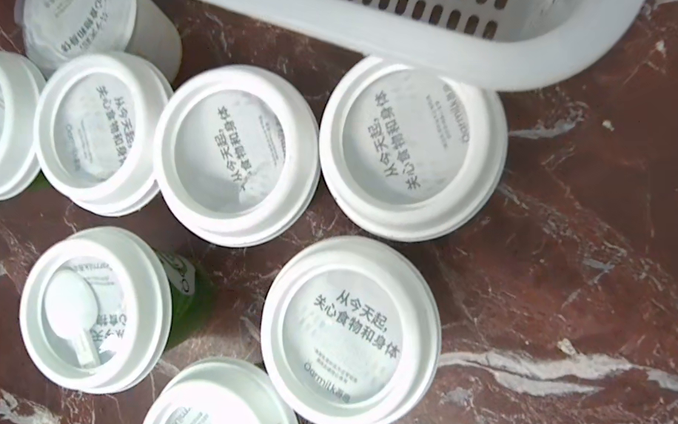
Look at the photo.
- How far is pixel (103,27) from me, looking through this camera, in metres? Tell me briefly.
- Looking through the camera, pixel (103,27) is about 0.258 m away.
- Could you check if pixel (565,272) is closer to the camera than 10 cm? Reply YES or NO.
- NO.
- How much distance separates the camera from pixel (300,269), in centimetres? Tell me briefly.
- Seen from the camera, pixel (300,269) lies at a depth of 19.4 cm.
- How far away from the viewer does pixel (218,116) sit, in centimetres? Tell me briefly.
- The depth of pixel (218,116) is 21.6 cm.
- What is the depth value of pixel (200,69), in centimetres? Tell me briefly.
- The distance between the lens and pixel (200,69) is 30.4 cm.
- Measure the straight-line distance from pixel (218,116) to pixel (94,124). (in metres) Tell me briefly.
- Pixel (218,116) and pixel (94,124) sit about 0.071 m from each other.
